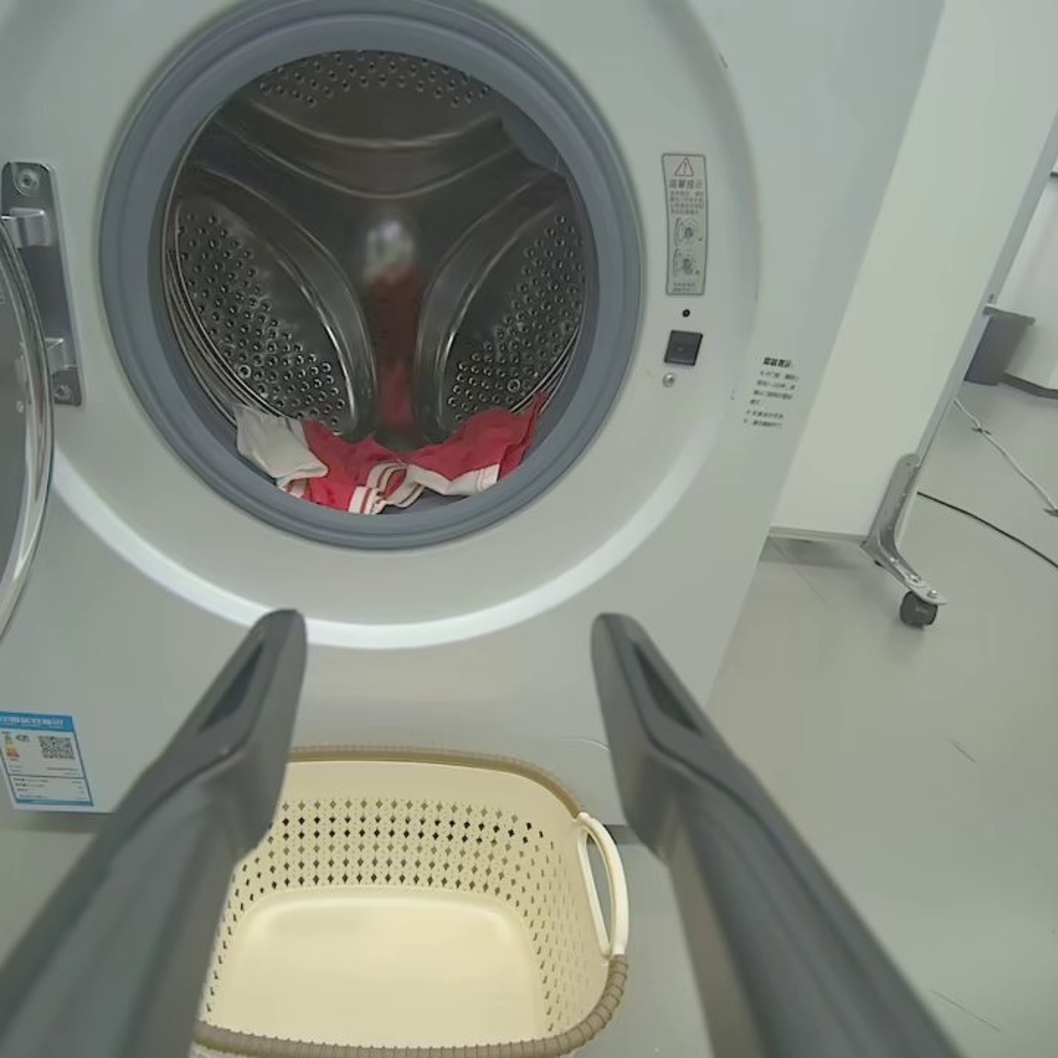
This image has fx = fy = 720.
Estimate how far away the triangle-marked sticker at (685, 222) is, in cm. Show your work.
True span: about 7.9 cm
Edge pixels: (683, 152), (689, 295)
Apparent span = sqrt((689 - 683)^2 + (295 - 152)^2) = 143 px
Distance = focal length * true span / apparent span = 720 * 7.9 / 143 = 39.8 cm
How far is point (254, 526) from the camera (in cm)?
51.4
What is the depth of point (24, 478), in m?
0.31
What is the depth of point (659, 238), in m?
0.43
